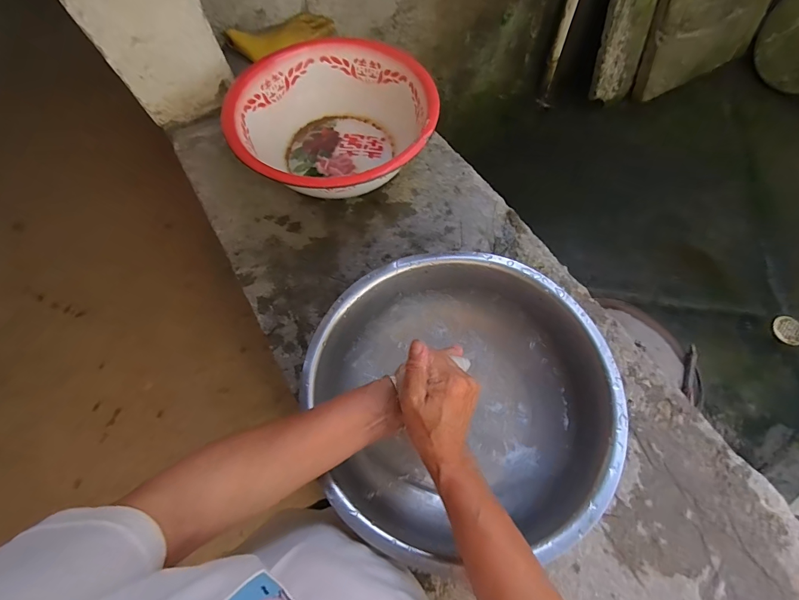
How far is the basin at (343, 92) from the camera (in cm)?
70.6
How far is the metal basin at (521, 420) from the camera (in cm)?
47.7
